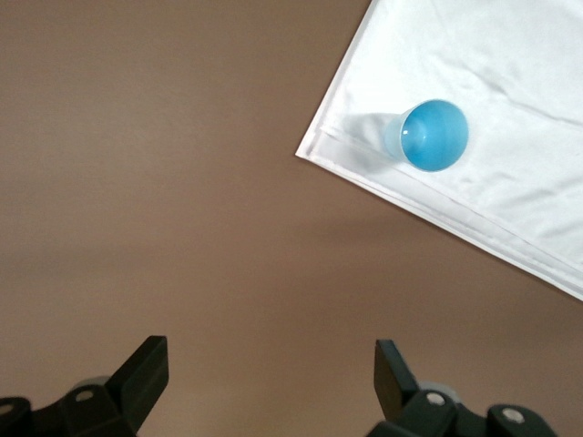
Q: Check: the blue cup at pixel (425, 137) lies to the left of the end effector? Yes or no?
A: no
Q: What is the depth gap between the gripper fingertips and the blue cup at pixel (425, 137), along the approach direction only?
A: 29.0 centimetres
